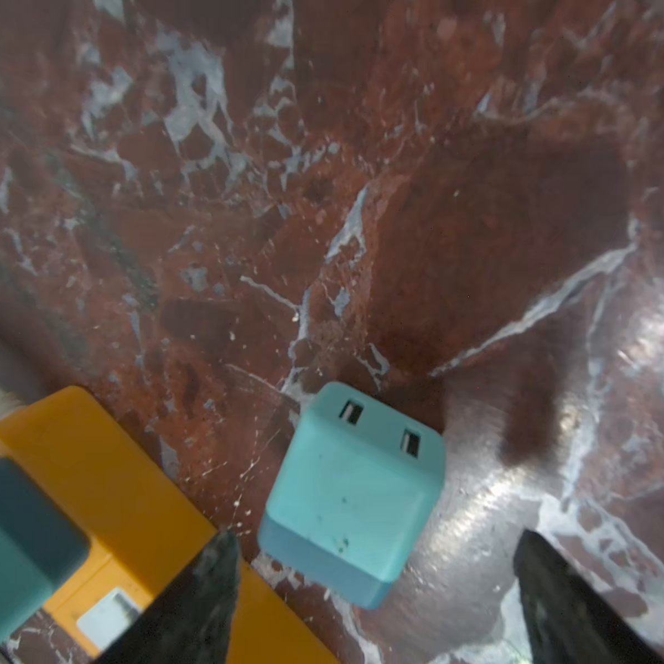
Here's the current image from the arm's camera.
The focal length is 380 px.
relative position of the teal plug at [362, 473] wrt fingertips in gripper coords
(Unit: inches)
left: 0.1, up: 0.6, forward: 0.3
